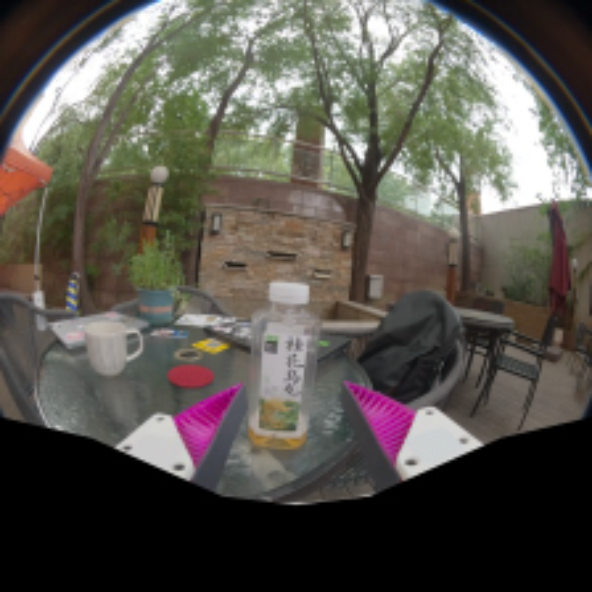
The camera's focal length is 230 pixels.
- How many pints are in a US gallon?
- Eight pints.
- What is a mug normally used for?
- It is used for drinking hot drinks such as coffee or tea.
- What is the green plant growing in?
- A blue-grey pot.
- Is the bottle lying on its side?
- No, it's upright.
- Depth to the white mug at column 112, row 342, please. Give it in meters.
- 0.28 m.
